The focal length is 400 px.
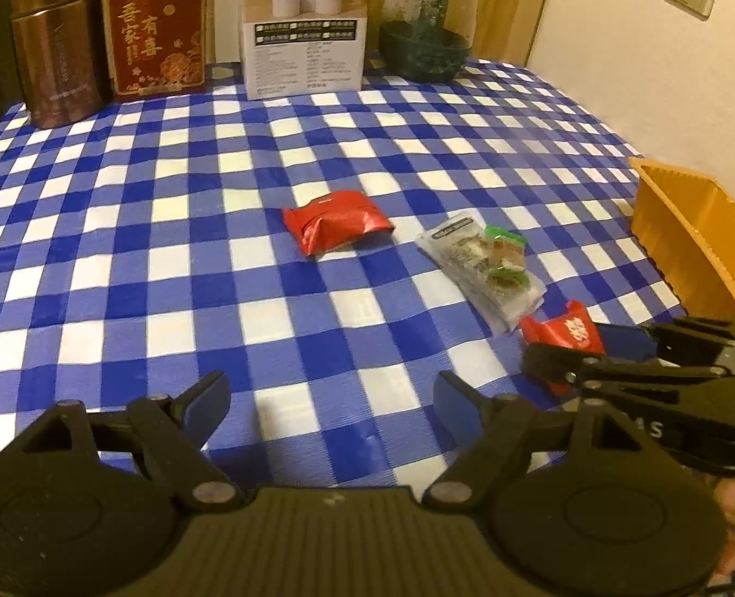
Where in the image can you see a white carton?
(306,18)

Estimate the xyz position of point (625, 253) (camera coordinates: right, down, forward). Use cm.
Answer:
(24.0, -3.8, 31.7)

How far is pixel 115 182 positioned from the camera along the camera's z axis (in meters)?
0.274

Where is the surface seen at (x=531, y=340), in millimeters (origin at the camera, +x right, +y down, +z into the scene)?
(91, 24, 211)

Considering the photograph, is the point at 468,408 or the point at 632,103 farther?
the point at 632,103

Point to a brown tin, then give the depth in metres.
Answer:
(56,45), 0.254 metres

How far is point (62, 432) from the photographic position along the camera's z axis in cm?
7.1

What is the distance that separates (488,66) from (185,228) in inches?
22.74

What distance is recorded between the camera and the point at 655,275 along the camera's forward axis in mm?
305

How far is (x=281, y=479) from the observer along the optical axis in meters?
0.170

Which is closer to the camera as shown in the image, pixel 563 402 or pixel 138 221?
pixel 563 402

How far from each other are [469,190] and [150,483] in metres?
0.326

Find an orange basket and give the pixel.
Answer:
[694, 239]

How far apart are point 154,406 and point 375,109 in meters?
0.397

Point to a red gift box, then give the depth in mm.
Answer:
(156, 27), 307 mm

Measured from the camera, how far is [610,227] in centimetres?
33.9

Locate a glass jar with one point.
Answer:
(424,22)

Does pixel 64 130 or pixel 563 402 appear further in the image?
pixel 64 130

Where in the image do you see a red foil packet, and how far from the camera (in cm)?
(335,227), 25.6 cm

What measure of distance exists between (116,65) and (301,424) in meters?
0.414

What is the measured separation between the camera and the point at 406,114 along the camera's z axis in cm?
40.6

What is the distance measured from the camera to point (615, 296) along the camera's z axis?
0.914 ft

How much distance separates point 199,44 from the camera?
0.345 meters
